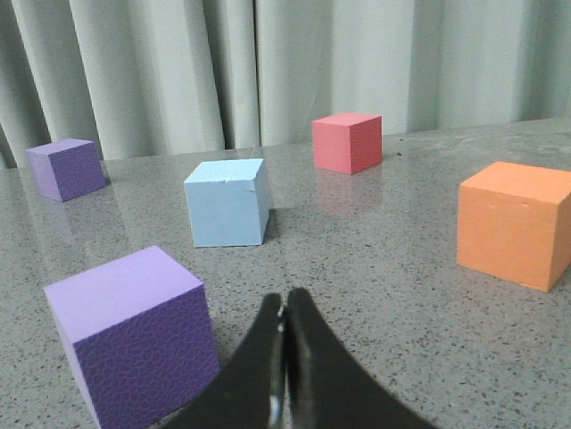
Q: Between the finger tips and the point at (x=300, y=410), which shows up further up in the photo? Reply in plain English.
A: The finger tips are further up in the photo.
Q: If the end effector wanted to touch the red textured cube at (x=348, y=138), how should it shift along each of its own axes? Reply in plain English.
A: In the end effector's own frame, reaching the red textured cube at (x=348, y=138) takes a move of 2.8 inches to the right, 1.5 inches down and 16.2 inches forward.
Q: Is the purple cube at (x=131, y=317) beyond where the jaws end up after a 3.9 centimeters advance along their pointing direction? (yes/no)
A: Yes.
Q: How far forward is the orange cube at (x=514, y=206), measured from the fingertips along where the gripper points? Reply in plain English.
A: The remaining forward travel before the fingers are even with the orange cube at (x=514, y=206) is 6.4 inches.
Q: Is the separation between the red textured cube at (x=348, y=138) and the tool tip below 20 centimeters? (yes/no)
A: No.
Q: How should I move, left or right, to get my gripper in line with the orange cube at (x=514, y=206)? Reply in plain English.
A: To bring the tool in line with the orange cube at (x=514, y=206), nudge it right.
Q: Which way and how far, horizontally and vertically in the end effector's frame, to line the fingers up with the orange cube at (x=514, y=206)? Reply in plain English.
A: Aligning the claw with the orange cube at (x=514, y=206) in gripper coordinates takes 5.5 inches to the right and 1.1 inches down.
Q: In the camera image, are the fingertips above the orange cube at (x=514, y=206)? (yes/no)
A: No.
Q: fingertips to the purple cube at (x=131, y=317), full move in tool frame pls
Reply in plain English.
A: The hand-frame displacement from the fingertips to the purple cube at (x=131, y=317) is 2.8 inches to the left, 1.8 inches down and 2.6 inches forward.
